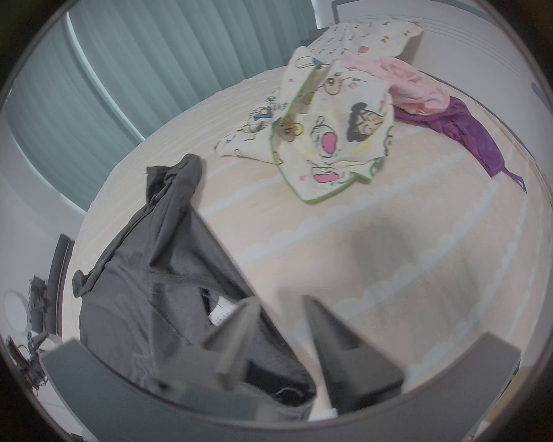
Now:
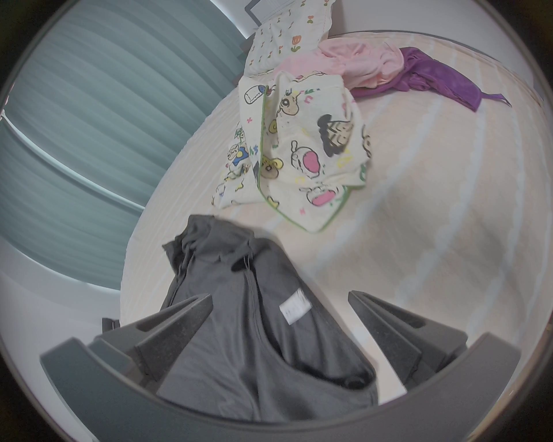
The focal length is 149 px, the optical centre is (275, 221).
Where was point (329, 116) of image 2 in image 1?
[365, 105]
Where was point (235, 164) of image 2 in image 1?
[255, 119]
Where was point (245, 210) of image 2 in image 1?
[244, 163]
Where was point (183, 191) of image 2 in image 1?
[190, 132]
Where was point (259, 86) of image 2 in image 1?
[314, 59]
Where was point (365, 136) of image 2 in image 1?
[389, 135]
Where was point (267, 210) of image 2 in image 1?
[266, 169]
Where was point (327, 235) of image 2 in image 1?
[316, 210]
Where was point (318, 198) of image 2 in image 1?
[321, 175]
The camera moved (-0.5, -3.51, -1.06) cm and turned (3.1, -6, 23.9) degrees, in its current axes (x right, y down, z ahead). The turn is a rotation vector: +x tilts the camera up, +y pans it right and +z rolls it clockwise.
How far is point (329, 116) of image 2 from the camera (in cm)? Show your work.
Same point in image 1: (365, 105)
Lens distortion: too large to triangulate
Depth by eye ~ 12.0 cm
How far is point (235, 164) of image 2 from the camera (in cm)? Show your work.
Same point in image 1: (255, 119)
Lens distortion: too large to triangulate
Depth by eye ~ 23.7 cm
